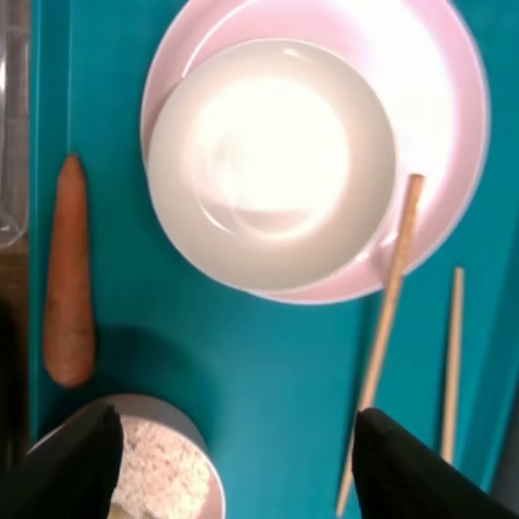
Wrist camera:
how far left or right do the fingers have to go to be in line with the orange carrot seen at column 69, row 345 Left 93 mm
With 77 mm more along my pointing direction, would I still be short of the orange carrot seen at column 69, row 345? Yes
